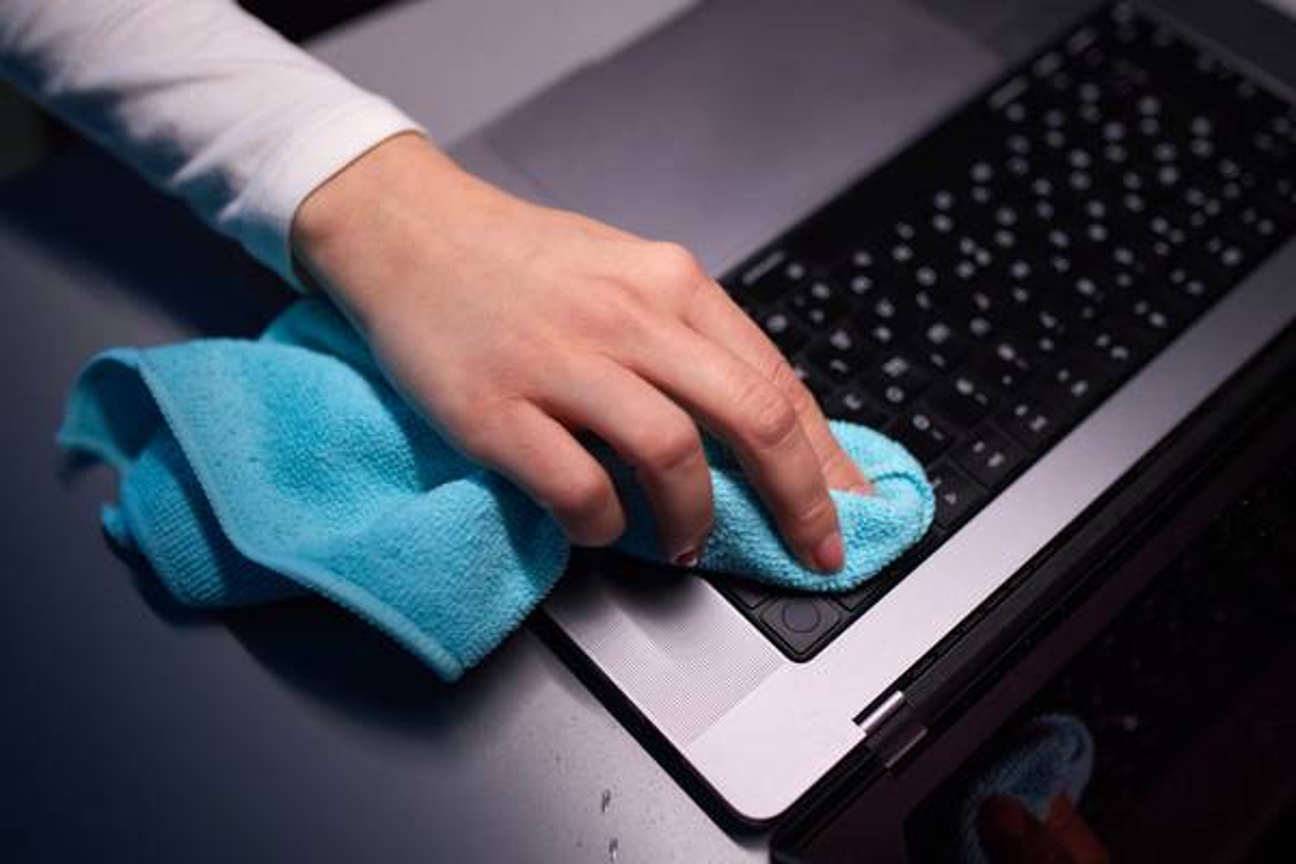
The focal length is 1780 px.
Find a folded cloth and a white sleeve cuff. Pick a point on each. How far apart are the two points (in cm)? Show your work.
Folded cloth: at (389, 495), depth ≈ 47.9 cm
White sleeve cuff: at (307, 176), depth ≈ 50.8 cm
Offset across the image ≈ 9.4 cm
Depth offset = 50.8 − 47.9 = 2.9 cm
Straight-line distance = √(offset across the image² + depth offset²) = √(9.4² + 2.9²) = 9.8 cm
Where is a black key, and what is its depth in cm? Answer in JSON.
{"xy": [802, 621], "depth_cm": 48.4}
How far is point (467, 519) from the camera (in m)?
0.46
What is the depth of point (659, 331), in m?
0.48
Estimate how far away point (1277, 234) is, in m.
0.56
